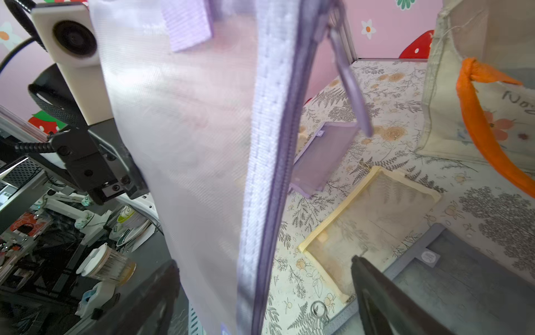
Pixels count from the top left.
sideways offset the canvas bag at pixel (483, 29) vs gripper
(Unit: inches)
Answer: right: 10.5
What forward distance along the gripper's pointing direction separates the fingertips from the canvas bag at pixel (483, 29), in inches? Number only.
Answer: 8.4
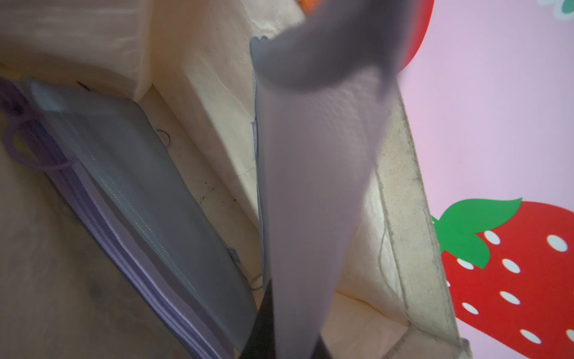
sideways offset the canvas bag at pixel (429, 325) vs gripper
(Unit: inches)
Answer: right: 4.1
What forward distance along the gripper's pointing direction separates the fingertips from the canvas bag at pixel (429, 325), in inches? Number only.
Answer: 0.9
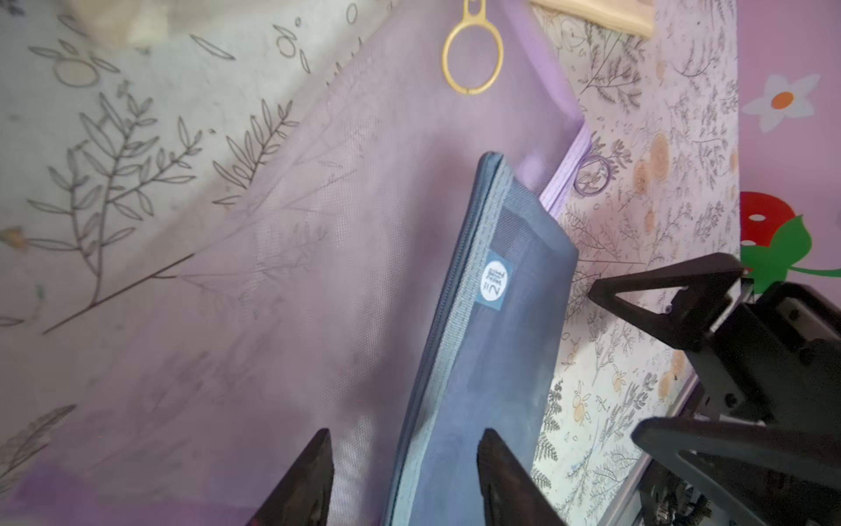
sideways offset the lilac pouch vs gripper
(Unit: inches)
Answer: left: 1.9
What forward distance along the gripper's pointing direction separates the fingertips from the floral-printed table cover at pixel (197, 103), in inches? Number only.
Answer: 1.5
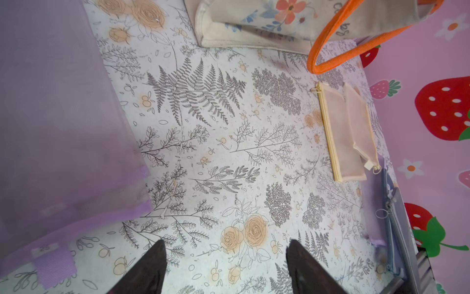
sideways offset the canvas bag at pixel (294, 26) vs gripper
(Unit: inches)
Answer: right: 4.0
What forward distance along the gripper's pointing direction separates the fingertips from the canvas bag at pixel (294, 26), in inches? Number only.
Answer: 9.8
